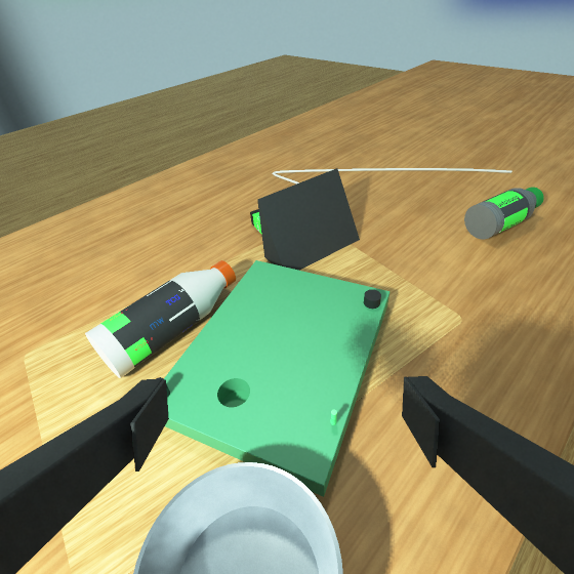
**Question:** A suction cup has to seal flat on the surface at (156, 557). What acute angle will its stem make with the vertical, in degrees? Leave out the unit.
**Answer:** 83

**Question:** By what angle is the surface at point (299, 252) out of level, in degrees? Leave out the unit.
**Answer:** 60

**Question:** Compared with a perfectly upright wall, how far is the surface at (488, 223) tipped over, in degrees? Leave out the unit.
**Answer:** 0

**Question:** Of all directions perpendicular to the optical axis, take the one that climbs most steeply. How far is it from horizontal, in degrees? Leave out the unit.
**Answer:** 48

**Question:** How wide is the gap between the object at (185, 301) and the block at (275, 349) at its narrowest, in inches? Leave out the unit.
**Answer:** 0.2

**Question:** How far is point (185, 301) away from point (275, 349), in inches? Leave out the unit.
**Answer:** 4.1

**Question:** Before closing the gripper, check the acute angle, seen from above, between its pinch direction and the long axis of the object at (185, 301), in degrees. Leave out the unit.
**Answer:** 48

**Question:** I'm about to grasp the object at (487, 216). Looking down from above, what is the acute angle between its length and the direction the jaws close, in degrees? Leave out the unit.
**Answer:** 30

